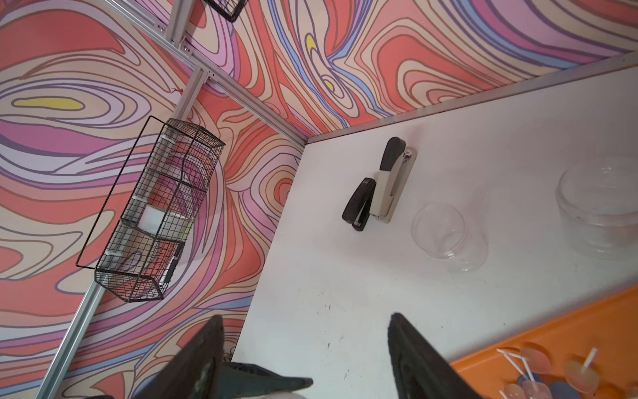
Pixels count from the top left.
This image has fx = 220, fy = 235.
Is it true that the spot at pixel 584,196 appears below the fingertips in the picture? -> No
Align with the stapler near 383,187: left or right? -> Right
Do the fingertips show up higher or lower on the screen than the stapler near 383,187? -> Lower
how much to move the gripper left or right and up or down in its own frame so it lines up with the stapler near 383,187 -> 14.1 centimeters right and 8.4 centimeters down
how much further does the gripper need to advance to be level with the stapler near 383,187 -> About 33.1 centimeters
